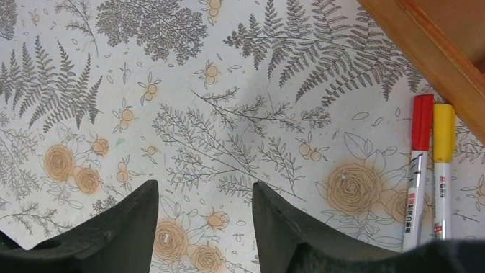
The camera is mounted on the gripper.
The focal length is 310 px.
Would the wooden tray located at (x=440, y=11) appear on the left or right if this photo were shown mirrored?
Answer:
Left
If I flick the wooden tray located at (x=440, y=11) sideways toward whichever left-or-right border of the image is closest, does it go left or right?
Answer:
Right
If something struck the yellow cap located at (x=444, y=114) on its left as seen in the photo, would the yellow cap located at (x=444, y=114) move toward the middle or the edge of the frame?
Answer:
The edge
